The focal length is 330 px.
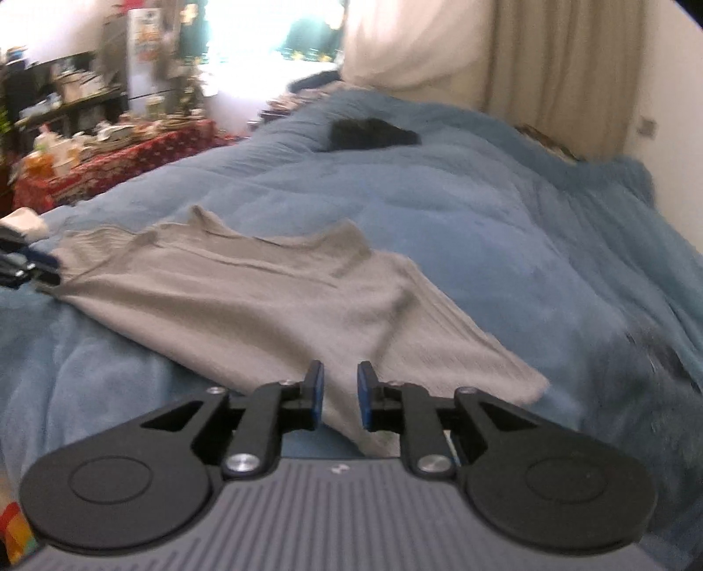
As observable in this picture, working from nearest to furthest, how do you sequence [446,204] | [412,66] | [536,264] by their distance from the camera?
[536,264] → [446,204] → [412,66]

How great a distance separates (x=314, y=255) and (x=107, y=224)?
38.6 cm

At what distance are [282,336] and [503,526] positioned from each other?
0.243m

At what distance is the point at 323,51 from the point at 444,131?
1101 millimetres

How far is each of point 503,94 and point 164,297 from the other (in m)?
1.676

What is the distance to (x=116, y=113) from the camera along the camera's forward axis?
194.8 centimetres

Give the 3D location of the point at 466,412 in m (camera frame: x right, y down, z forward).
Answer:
(0.032, 0.031, 0.075)

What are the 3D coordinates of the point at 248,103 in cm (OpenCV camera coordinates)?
(-67.0, -137.8, 205.7)

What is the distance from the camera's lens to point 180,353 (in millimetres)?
258

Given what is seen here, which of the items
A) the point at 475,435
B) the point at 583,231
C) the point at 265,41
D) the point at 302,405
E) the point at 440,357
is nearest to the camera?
the point at 475,435

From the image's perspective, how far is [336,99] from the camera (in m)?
1.349

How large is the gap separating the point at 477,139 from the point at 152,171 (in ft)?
3.465

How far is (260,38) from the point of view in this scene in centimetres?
166.8

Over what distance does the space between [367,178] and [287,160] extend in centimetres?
27.7

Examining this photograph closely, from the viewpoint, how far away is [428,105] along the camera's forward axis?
1.242 m

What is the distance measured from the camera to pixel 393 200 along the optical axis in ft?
1.781

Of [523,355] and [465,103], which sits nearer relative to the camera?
[523,355]

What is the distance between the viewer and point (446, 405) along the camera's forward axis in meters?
0.086

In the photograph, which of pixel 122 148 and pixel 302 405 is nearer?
pixel 302 405

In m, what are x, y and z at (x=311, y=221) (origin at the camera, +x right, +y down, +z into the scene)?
(-0.041, -0.101, 0.465)

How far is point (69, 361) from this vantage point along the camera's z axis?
9.46 inches

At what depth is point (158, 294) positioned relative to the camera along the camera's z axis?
330 mm

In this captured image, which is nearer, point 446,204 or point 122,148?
point 446,204
